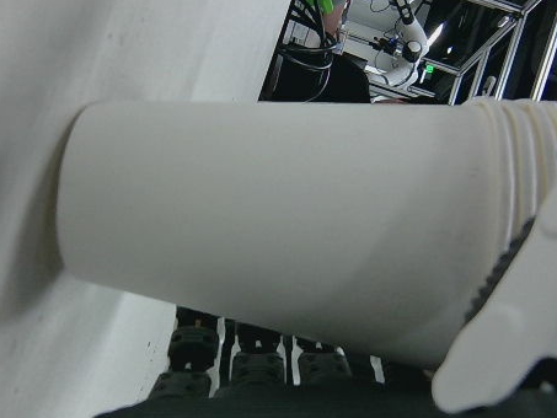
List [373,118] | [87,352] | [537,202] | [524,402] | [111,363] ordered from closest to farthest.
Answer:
[524,402] → [537,202] → [373,118] → [87,352] → [111,363]

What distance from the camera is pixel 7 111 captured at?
4.57 inches

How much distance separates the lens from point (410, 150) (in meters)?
0.123

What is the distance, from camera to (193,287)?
0.138 metres

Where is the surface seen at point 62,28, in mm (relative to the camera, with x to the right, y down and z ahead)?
(-48, -40, 128)

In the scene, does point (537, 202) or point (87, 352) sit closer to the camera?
point (537, 202)

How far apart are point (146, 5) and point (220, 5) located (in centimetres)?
10.3

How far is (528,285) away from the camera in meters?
0.078

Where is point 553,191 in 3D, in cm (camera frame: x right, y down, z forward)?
(3.9, -0.2, 8.1)

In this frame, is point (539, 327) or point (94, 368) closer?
point (539, 327)

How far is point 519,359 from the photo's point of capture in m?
0.073

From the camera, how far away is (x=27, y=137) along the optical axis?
127 millimetres

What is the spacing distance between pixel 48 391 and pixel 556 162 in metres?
0.175

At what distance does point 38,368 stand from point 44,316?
2.1cm

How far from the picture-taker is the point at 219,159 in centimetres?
13.1

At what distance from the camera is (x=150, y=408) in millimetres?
90

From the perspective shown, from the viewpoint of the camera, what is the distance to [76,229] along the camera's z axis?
0.141m

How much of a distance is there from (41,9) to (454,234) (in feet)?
0.312

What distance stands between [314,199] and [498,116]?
42 millimetres

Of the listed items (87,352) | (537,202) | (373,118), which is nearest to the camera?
(537,202)

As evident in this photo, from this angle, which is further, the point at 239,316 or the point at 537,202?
the point at 239,316

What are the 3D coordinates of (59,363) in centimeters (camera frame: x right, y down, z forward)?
(-7.7, 5.4, 19.8)

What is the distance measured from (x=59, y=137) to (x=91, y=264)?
0.109 feet
